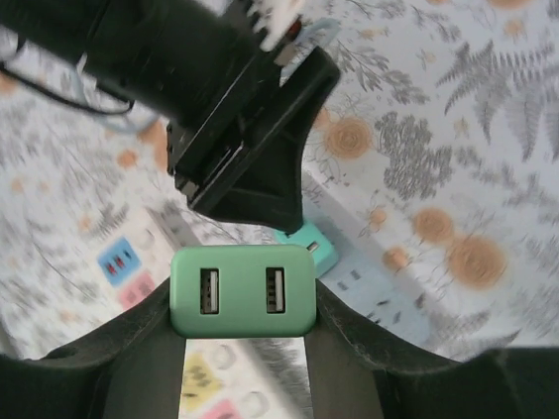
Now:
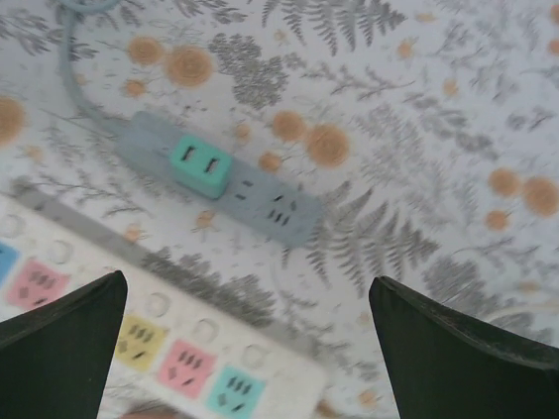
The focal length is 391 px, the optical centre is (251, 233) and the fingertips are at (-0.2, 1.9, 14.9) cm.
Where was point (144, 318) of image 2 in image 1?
[207, 364]
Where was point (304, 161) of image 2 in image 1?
[438, 271]
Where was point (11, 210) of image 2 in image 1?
[150, 226]
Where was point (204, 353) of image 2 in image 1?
out of view
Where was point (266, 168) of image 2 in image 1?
[388, 265]
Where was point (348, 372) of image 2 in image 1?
out of view
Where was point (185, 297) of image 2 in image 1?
[249, 363]
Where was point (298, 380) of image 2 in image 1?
out of view
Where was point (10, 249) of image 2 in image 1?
[136, 257]
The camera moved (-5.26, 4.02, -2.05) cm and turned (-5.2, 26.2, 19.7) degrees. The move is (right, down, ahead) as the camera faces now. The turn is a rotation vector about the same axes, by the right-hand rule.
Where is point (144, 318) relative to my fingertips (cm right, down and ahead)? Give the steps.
Same point in image 1: (207, 364)
Lens distortion: small
With the camera's turn undone = (207, 364) rotated by (5.2, -26.2, -19.7) degrees = (60, 382)
Disparity in x = 60 − 144 = -84 px
Pixels from centre = 60 − 251 = -191 px
Depth = (focal length × move right − pixels from centre × move ahead) / disparity = (391 × (-5.26) − (-191) × (-2.05)) / (-84) = (-2056.66 − 391.55) / (-84) = -2448.21 / (-84) = 29.1 cm
Right of the camera = (x − centre x) × depth / focal length = (144 − 251) × 29.1 / 391 = -8.0 cm
Down from the camera = (y − centre y) × depth / focal length = (318 − 233) × 29.1 / 391 = 6.3 cm
From the fingertips = (right, down, depth) − fingertips = (-8.0, 6.3, 29.1) − (-0.2, 1.9, 14.9) = (-7.8, 4.4, 14.2) cm
Between the fingers? no
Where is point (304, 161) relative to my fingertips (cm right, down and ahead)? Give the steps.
Same point in image 1: (438, 271)
Lens distortion: small
With the camera's turn undone = (438, 271) rotated by (5.2, -26.2, -19.7) degrees = (246, 204)
Disparity in x = 246 − 304 = -58 px
Pixels from centre = 246 − 251 = -5 px
Depth = (focal length × move right − pixels from centre × move ahead) / disparity = (391 × (-5.26) − (-5) × (-2.05)) / (-58) = (-2056.66 − 10.25) / (-58) = -2066.91 / (-58) = 35.6 cm
Right of the camera = (x − centre x) × depth / focal length = (304 − 251) × 35.6 / 391 = 4.8 cm
Down from the camera = (y − centre y) × depth / focal length = (161 − 233) × 35.6 / 391 = -6.6 cm
From the fingertips = (right, down, depth) − fingertips = (4.8, -6.6, 35.6) − (-0.2, 1.9, 14.9) = (5.0, -8.5, 20.7) cm
Between the fingers? no
